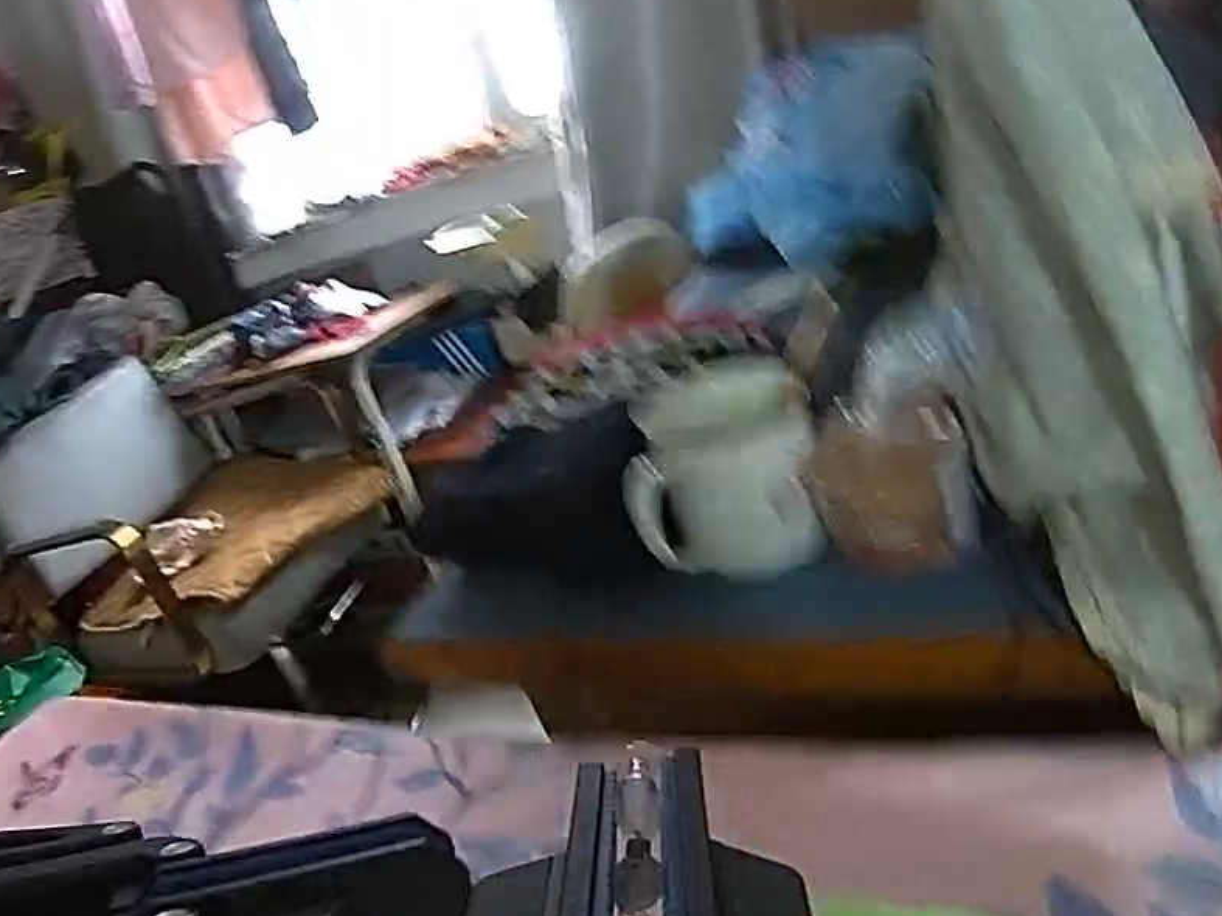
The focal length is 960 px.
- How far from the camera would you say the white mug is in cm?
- 46.9cm
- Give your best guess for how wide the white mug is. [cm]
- 9.3cm
